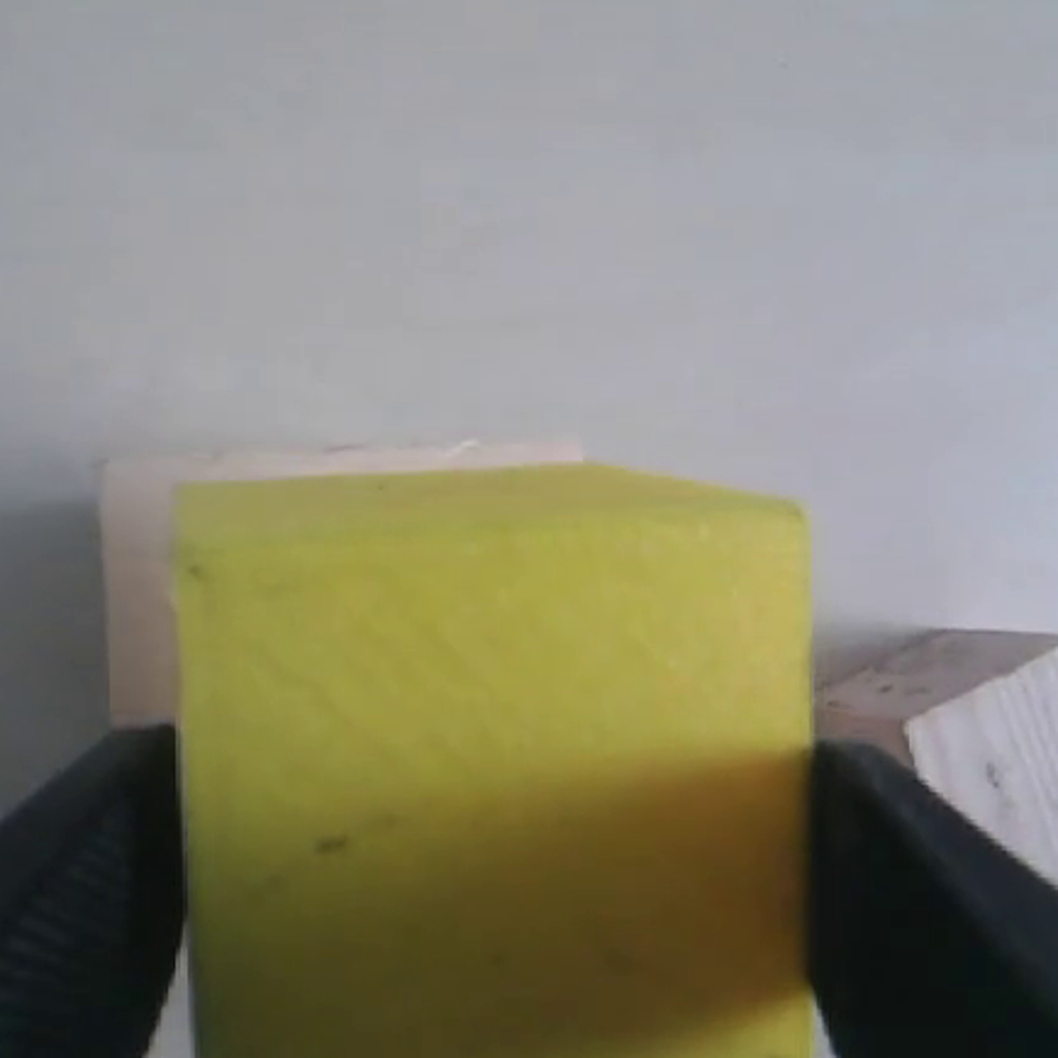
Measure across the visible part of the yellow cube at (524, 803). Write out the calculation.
True size ≈ 5.8 cm
Edges: (188, 816), (802, 794)
Apparent size = √((802 - 188)² + (816 - 794)²) = 614 px
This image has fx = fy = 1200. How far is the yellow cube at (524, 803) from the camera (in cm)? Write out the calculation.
Distance from the camera = focal length · true size / apparent size = 1200 · 5.8 / 614 = 11.3 cm
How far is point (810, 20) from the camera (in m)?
0.311
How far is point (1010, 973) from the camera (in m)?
0.079
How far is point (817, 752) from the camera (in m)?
0.115
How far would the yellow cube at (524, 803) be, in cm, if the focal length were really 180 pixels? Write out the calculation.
Distance from the camera = focal length · true size / apparent size = 180 · 5.8 / 614 = 1.7 cm
